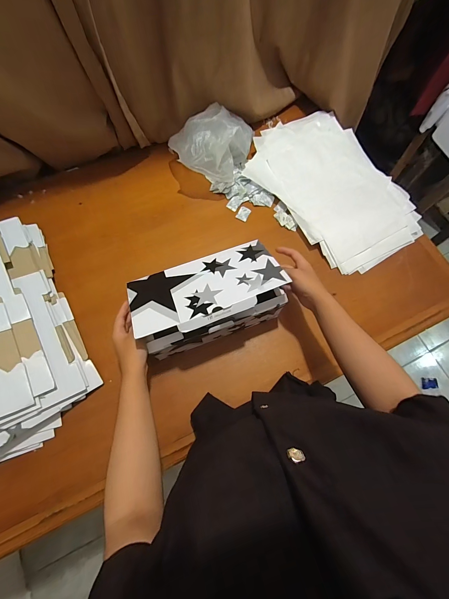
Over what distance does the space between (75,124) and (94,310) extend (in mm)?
410

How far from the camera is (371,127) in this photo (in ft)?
4.890

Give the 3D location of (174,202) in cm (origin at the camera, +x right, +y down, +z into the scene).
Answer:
(-13.0, -25.4, 69.2)

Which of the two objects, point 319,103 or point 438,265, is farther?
point 319,103

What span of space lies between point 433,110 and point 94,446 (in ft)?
4.064

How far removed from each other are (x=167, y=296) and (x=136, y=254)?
230mm

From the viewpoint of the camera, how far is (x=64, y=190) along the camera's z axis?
2.274ft

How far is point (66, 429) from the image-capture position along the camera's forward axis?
51.7cm

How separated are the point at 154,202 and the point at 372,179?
56.7cm

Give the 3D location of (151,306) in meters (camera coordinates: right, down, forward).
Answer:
(-0.127, 0.012, 0.462)

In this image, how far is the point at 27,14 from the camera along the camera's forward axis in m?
0.433

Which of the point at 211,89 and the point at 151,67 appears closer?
the point at 151,67

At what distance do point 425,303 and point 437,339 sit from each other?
36.96 inches

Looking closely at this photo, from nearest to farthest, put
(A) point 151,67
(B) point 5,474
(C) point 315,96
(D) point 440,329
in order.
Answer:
(B) point 5,474 → (A) point 151,67 → (C) point 315,96 → (D) point 440,329

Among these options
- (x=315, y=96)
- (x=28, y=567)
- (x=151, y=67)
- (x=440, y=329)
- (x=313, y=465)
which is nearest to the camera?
(x=313, y=465)

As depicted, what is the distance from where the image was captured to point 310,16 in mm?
601

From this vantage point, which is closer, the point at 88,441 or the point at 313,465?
the point at 313,465

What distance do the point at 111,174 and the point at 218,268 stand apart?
1.500ft

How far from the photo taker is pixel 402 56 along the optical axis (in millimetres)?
1213

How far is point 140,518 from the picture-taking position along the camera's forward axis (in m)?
0.316

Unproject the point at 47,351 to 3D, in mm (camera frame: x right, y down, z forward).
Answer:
(-343, 100, 514)

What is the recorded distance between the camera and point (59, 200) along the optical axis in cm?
68.0

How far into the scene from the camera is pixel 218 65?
22.56 inches
